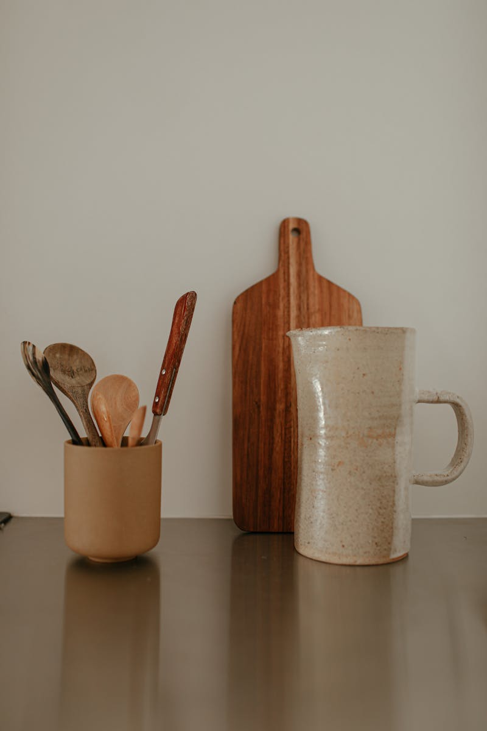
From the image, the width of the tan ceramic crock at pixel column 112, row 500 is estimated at 9.4 cm.
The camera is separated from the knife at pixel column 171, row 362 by 88.9 cm.
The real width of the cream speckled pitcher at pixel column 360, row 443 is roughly 17.3 cm.
